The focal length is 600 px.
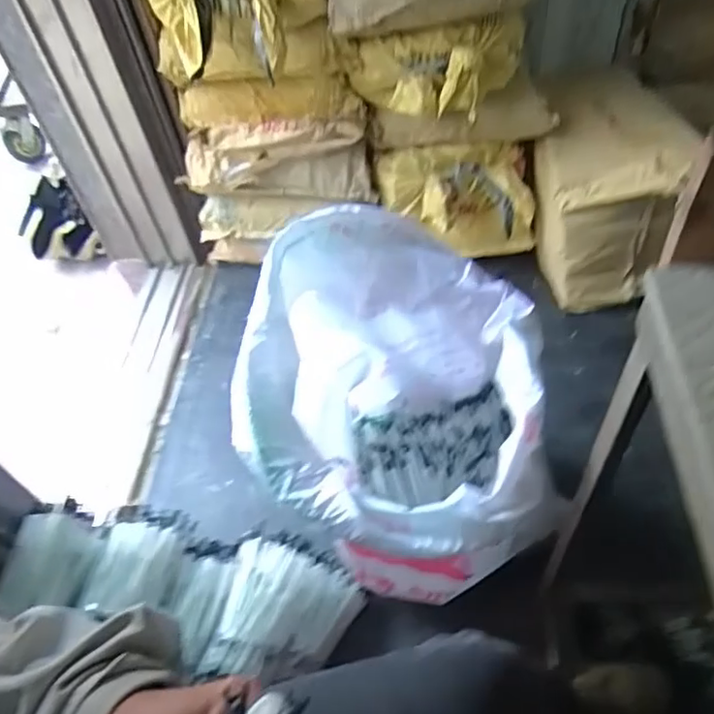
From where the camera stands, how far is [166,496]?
1.300 m

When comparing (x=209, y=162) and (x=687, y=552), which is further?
(x=209, y=162)

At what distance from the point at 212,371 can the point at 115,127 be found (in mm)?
634

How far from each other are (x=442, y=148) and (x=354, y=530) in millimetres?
1154

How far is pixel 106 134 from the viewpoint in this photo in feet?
5.185

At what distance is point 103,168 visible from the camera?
1.667 m

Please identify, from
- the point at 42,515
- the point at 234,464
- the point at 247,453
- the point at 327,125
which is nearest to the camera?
the point at 247,453

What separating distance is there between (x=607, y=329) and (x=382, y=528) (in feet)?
3.689

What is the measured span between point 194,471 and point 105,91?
2.999 feet

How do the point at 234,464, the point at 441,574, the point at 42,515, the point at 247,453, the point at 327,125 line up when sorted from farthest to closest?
the point at 327,125, the point at 234,464, the point at 42,515, the point at 441,574, the point at 247,453

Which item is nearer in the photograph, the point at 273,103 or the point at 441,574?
the point at 441,574

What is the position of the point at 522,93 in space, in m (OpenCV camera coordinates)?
(0.392, -0.611, 1.427)

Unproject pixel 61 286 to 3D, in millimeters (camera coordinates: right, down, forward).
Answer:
(-993, -228, 2120)

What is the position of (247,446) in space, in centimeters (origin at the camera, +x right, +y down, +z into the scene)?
(-12.3, 10.4, 68.3)

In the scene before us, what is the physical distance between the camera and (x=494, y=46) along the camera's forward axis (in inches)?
52.68

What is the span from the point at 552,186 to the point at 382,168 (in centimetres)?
41.7

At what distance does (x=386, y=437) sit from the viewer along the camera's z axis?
46.74 inches

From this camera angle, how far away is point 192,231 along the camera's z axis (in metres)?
1.706

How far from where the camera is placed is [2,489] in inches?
38.88

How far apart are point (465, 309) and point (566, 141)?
826 millimetres

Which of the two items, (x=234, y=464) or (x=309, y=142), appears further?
(x=309, y=142)

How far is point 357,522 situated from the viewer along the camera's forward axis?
585 mm

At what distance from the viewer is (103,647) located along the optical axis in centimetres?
29.4
